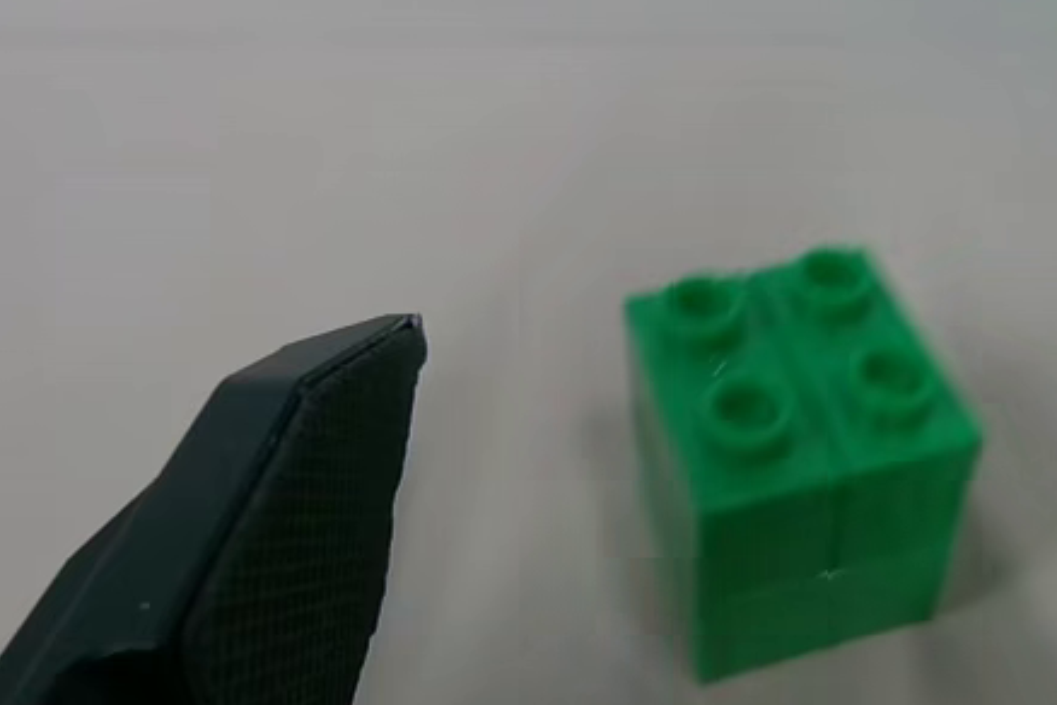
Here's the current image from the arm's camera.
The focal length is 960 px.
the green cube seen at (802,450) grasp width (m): 0.032
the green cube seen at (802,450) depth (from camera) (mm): 101
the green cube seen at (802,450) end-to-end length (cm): 4.8
